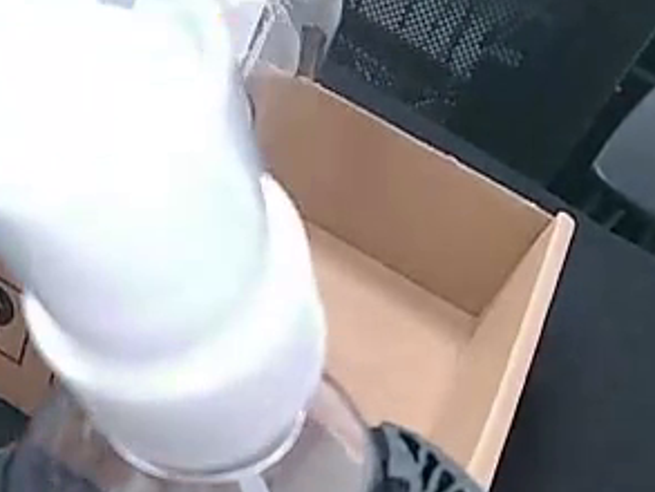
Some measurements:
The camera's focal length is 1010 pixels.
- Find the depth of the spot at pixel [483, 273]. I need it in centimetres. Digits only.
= 36.4
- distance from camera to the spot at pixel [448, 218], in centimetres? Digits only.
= 36.1
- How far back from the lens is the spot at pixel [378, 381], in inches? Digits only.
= 12.8
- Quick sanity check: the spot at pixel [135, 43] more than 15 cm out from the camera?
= No
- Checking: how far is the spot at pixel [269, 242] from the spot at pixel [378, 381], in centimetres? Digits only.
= 24.9
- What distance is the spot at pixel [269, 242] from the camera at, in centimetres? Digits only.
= 8.2
